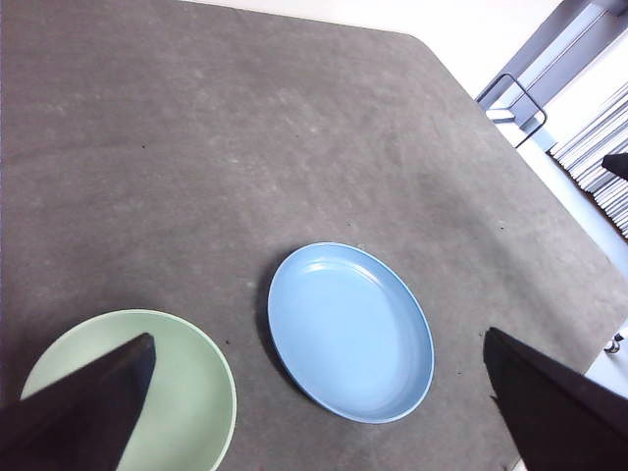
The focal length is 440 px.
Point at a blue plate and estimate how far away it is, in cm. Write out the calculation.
Position in the image: (349, 329)
Edge pixels: (296, 251), (404, 414)
Span in the image = √((404 - 296)² + (414 - 251)²) = 196 px
Real span ≈ 19.9 cm
Distance = focal length × real span / span in the image = 440 × 19.9 / 196 = 44.7 cm
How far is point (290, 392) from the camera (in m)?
0.416
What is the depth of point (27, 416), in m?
0.081
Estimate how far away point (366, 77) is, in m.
0.875
